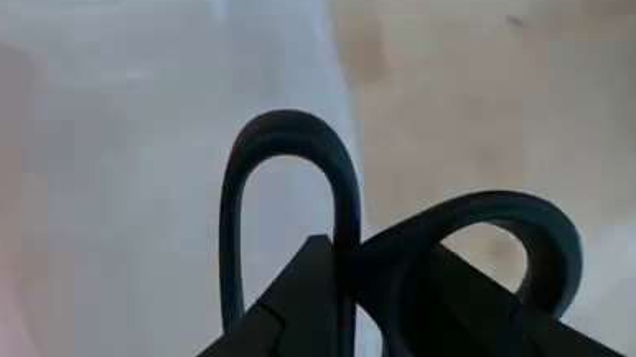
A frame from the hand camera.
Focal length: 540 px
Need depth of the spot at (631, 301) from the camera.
Around 39.5 cm
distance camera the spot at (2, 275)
Around 17.6 cm
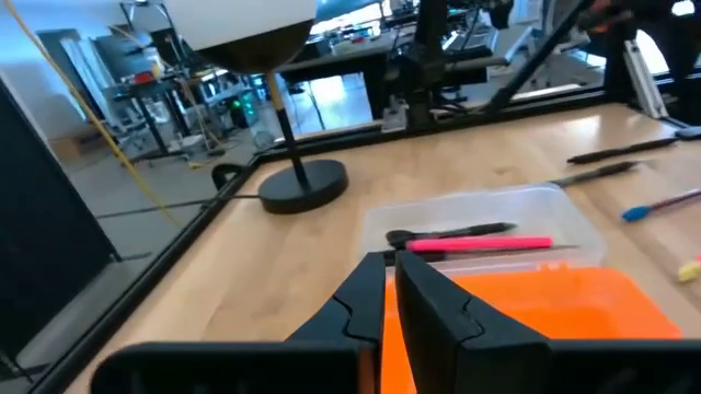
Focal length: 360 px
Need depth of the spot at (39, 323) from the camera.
Around 185.1 cm
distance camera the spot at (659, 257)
Around 31.1 cm
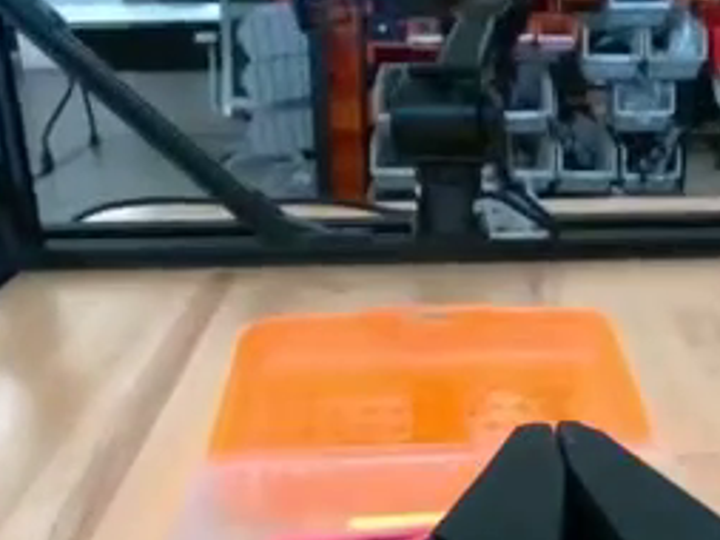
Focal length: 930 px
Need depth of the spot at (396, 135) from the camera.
Around 73.6 cm
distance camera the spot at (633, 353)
Around 58.7 cm
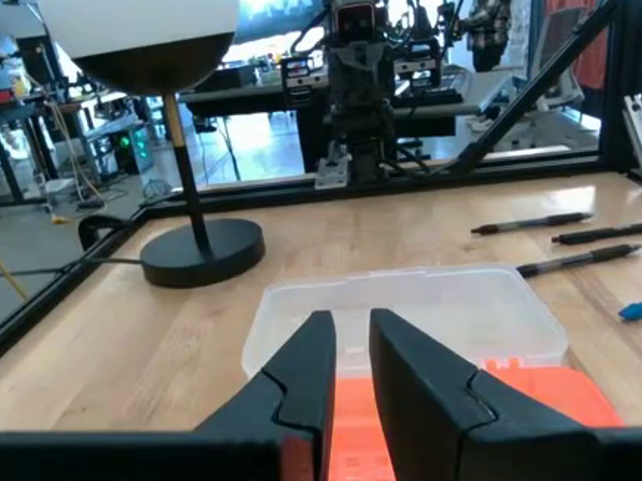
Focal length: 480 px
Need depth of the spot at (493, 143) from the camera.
Around 71.7 cm
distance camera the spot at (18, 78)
Around 357.6 cm
